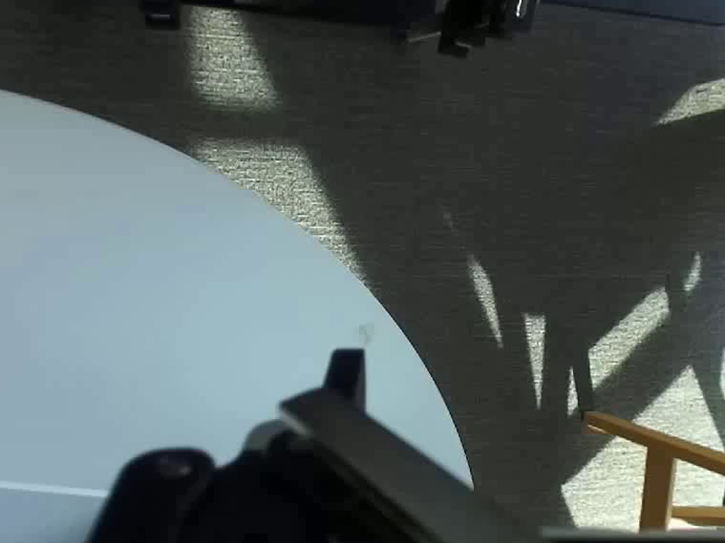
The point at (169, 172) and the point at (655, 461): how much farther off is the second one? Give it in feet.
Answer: around 2.8 ft
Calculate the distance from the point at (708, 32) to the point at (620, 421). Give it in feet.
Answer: around 2.9 ft
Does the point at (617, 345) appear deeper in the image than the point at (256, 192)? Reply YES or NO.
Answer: YES
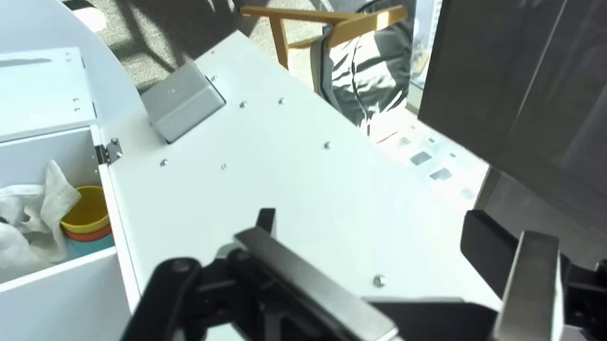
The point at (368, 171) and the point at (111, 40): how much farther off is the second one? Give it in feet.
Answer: around 3.8 ft
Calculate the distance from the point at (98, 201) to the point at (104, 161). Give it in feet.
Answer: around 0.3 ft
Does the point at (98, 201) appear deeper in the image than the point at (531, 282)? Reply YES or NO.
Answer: YES
